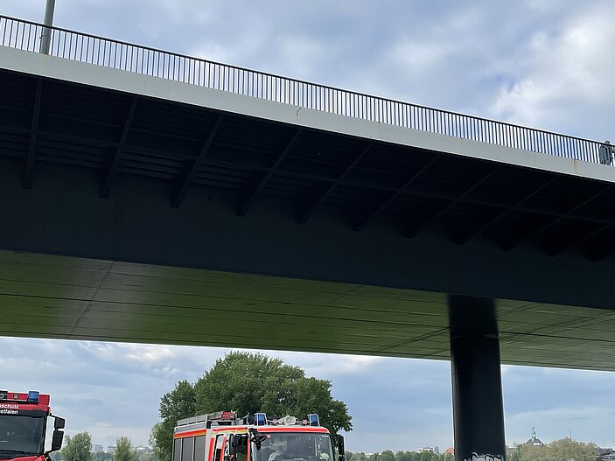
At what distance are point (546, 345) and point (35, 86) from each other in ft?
84.9

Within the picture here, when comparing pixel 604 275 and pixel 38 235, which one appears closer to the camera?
pixel 38 235

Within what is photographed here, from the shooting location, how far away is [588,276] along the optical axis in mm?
23873

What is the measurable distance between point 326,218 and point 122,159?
6.17 m

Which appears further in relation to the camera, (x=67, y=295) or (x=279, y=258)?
(x=67, y=295)

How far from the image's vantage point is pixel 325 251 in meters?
20.6

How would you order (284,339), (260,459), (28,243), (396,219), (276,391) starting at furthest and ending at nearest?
1. (276,391)
2. (284,339)
3. (396,219)
4. (28,243)
5. (260,459)

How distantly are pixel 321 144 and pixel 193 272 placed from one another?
5329 mm

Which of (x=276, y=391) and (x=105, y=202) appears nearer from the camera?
(x=105, y=202)

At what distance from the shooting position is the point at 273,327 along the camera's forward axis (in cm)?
3019

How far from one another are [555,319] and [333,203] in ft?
37.2

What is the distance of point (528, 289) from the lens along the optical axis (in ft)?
74.8

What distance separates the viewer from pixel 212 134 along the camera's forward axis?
16.7 metres

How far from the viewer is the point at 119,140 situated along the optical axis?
17.2m

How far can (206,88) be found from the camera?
16022 millimetres

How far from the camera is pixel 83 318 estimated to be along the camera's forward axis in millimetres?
28545

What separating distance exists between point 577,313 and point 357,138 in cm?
1278

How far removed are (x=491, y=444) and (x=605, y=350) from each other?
11298 mm

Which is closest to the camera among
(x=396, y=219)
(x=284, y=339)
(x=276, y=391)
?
(x=396, y=219)

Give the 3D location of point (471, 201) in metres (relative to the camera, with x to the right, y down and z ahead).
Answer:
(4.64, -0.81, 19.90)

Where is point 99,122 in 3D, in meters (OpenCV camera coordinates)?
(-4.82, -2.51, 16.59)

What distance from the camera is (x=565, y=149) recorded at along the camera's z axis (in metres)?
20.0

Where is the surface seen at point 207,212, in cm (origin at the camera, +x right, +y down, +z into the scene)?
(-276, -50, 1967)
